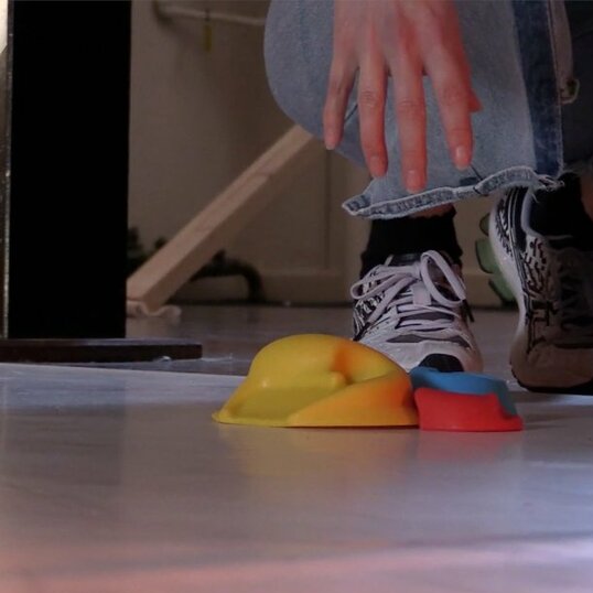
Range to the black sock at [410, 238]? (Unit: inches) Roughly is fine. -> That's 65 inches.
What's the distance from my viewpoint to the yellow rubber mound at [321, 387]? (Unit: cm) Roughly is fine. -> It's roughly 138 centimetres from the lens.
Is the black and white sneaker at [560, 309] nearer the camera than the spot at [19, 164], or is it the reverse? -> The black and white sneaker at [560, 309] is closer.
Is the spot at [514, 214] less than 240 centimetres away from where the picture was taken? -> Yes.
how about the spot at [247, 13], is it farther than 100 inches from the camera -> Yes.
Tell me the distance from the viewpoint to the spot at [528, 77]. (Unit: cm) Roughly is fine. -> Depth: 145 centimetres.
